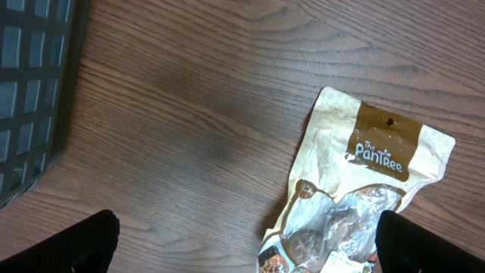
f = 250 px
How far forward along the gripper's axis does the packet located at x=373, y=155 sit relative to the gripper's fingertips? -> The packet located at x=373, y=155: 14.4cm.
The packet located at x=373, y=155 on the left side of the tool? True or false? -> false
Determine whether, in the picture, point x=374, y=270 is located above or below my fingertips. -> In the picture, point x=374, y=270 is below the fingertips.
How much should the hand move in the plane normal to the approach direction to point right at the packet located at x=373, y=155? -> Go 13.2cm right and 5.4cm down.
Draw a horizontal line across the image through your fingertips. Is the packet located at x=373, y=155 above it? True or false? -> True.
